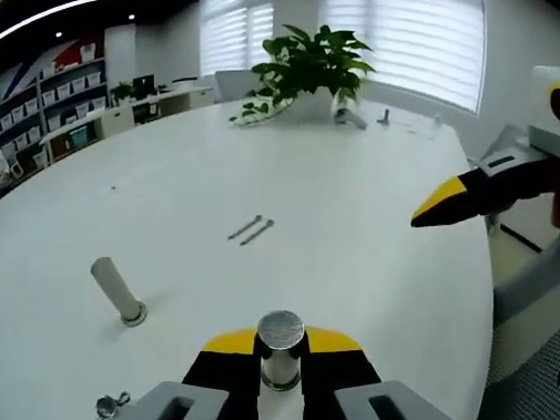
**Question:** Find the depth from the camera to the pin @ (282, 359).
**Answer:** ~92 mm

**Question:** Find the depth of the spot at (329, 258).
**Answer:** ~235 mm

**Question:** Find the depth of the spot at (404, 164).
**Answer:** ~481 mm

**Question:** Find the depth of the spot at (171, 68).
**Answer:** ~4078 mm

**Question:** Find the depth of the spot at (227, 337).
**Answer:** ~90 mm

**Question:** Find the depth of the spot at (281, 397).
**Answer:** ~120 mm

